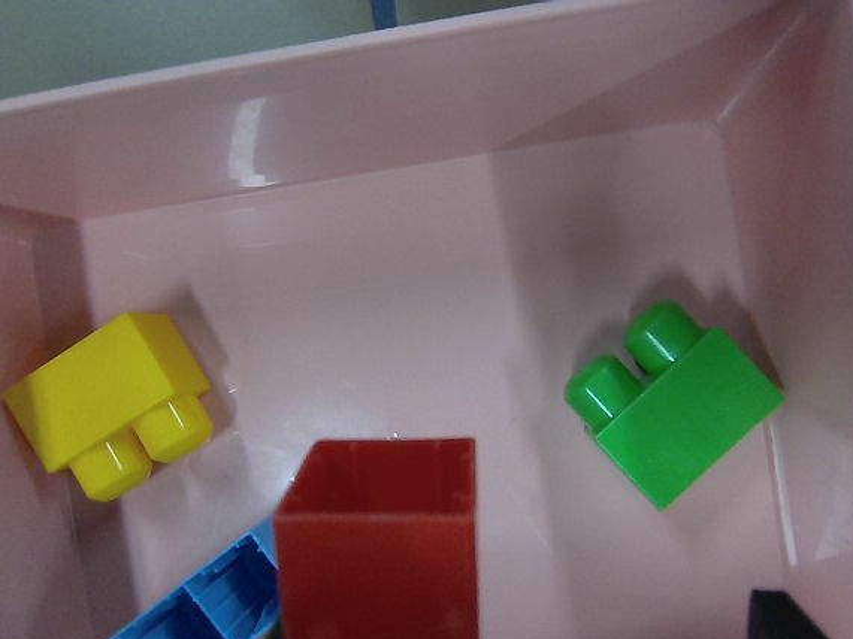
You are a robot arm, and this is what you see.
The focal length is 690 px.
Operator: If you removed whichever of the green block seen at (665, 424) or the yellow block seen at (114, 403) is further left in the image, which would remain? Answer in JSON.
Robot: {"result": "the green block"}
Operator: Suppose the yellow block seen at (114, 403) gets bumped leftward in the photo. Does that move it toward the centre? Answer in JSON.
Robot: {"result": "no"}
